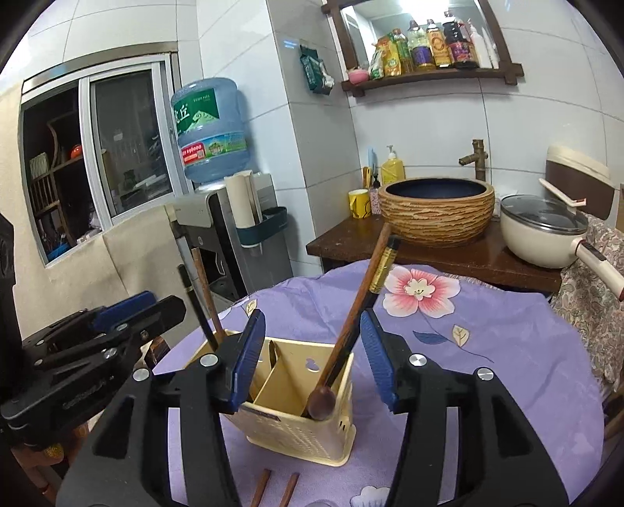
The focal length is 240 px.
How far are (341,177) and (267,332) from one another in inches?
27.80

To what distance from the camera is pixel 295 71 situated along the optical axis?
66.6 cm

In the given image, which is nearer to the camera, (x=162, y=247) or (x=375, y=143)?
(x=162, y=247)

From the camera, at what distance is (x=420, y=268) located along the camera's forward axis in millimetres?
496

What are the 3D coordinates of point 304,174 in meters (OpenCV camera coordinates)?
(-0.026, -0.259, 0.777)

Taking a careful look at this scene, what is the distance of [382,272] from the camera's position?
15.8 centimetres

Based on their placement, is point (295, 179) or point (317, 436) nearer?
point (317, 436)

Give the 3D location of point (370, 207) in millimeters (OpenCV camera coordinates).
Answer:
(238, -181, 952)

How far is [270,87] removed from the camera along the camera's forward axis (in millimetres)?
680

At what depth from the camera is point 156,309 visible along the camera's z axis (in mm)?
115

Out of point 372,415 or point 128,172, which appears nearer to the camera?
point 372,415

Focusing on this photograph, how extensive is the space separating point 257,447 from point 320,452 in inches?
4.03

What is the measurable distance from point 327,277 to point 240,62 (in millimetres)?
866

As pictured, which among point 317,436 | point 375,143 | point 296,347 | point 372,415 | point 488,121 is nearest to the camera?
point 317,436

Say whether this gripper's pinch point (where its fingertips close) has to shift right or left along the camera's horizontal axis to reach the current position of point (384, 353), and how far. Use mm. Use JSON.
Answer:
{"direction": "right", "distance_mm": 27}

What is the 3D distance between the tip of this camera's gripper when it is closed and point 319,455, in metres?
0.183

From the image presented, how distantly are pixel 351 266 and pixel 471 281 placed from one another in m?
0.275

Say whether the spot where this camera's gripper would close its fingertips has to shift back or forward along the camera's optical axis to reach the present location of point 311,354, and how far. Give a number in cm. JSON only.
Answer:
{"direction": "forward", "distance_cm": 6.5}

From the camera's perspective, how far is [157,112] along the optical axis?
2.488ft

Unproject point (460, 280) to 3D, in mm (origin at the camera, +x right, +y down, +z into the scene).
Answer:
(290, 56, 405)

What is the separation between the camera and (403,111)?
81.1cm

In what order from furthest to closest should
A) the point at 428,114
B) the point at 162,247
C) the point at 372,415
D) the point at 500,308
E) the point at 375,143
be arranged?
the point at 375,143 → the point at 162,247 → the point at 428,114 → the point at 500,308 → the point at 372,415

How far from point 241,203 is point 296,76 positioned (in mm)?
491

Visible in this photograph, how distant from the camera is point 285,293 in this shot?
0.515 meters

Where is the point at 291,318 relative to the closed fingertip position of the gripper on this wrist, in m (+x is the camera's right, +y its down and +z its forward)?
(-0.041, 0.091, 0.318)

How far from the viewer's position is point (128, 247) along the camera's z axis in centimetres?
74.8

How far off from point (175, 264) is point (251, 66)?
86.1 centimetres
